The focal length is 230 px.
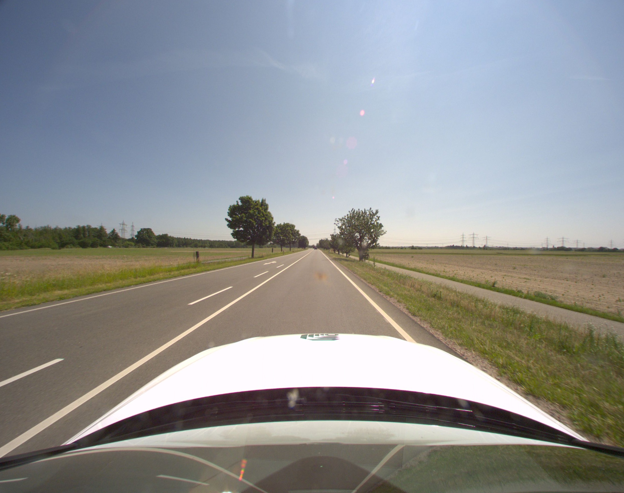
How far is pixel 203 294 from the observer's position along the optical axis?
25.8ft

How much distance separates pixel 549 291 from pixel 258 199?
1329 inches

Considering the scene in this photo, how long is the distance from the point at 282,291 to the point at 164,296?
385cm

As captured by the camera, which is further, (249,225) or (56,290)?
(249,225)

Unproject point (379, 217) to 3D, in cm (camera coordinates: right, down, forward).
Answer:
(774, -336, 2852)

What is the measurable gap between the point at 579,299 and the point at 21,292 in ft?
79.7

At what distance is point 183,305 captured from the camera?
20.3 feet

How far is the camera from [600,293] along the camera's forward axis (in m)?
13.9

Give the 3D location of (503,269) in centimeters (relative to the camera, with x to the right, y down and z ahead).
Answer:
(2327, 291, 2895)

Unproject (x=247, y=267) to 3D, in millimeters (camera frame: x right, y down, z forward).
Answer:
(-5533, 1739, 18782)

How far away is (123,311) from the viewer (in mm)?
5780

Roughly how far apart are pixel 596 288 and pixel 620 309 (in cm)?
725

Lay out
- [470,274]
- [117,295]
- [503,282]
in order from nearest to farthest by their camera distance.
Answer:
[117,295]
[503,282]
[470,274]

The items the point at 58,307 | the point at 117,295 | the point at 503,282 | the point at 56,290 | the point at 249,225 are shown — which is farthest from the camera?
the point at 249,225

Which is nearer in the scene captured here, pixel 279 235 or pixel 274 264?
pixel 274 264

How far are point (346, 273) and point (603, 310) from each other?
11.5m

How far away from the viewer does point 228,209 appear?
1405 inches

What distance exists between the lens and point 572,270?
26733mm

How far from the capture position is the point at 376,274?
13623 millimetres

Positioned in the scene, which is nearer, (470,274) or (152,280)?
(152,280)

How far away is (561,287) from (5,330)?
83.4 ft

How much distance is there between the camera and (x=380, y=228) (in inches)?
1089

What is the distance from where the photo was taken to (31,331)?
4.43 m
